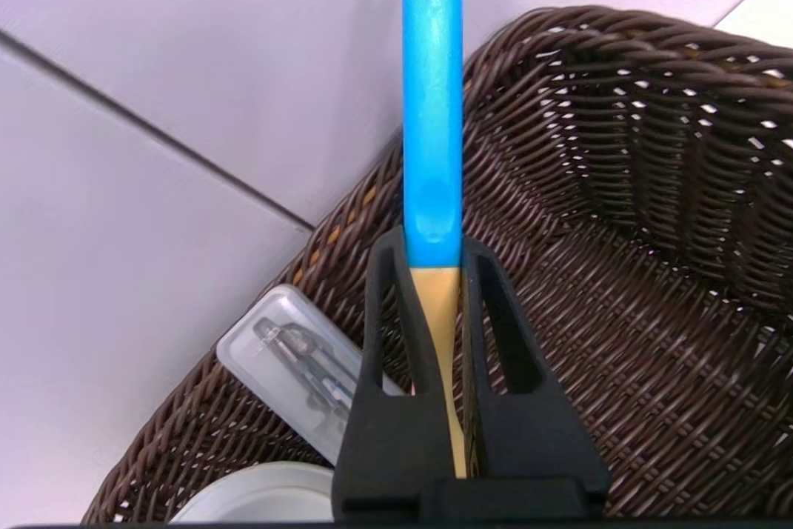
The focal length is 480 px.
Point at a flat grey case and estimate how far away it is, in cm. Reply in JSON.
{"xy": [289, 355], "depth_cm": 17.2}
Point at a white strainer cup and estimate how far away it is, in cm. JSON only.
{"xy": [259, 499], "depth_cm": 20.4}
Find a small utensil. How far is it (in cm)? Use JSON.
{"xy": [432, 121], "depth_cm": 11.8}
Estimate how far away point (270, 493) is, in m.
0.206
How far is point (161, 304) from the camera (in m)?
0.185
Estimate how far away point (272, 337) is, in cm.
17.1
